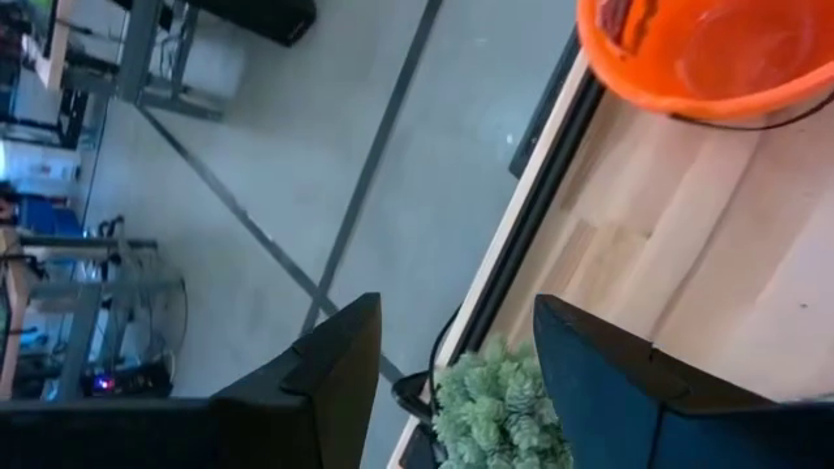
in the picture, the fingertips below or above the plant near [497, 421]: above
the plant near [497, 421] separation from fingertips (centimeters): 24.3
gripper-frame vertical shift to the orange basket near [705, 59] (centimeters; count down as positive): -7.6
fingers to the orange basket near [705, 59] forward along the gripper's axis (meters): 0.272
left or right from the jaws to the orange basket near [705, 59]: right
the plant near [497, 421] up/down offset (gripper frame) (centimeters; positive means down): 18.2
